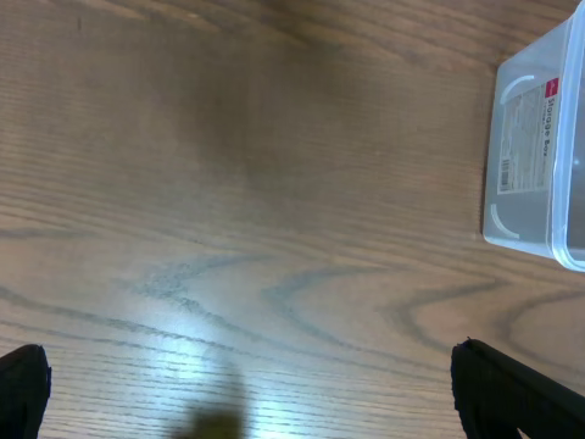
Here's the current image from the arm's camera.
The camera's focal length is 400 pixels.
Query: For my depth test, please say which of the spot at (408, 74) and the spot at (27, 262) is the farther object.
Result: The spot at (408, 74) is further.
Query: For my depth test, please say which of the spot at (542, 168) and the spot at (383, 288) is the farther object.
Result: The spot at (383, 288) is further.
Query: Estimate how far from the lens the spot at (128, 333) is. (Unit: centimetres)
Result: 32.1 cm.
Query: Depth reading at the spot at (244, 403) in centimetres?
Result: Roughly 33.8 cm from the viewpoint.
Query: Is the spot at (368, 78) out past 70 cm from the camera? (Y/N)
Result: N.
